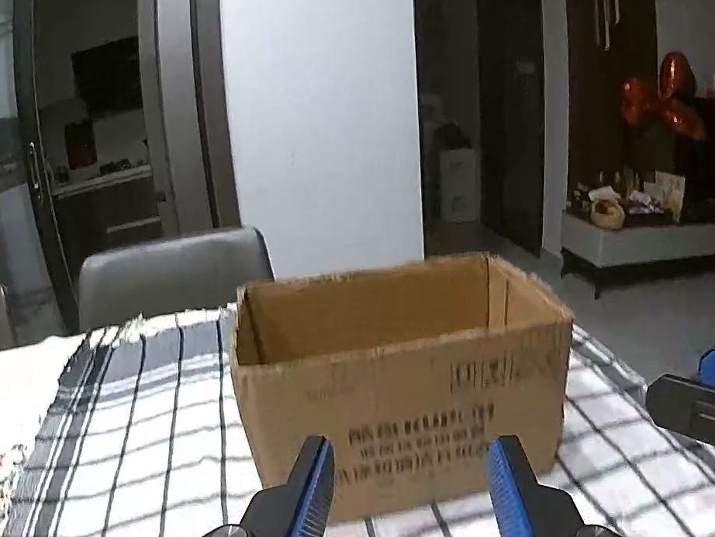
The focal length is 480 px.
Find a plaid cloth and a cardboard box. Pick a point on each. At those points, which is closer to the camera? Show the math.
Plaid cloth: at (138, 463), depth ≈ 40.8 cm
Cardboard box: at (409, 365), depth ≈ 29.4 cm
Compare the depths: 29.4 < 40.8
Closer to the camera: cardboard box
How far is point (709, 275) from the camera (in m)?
2.689
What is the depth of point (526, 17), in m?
2.459
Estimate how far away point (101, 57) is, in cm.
252.7
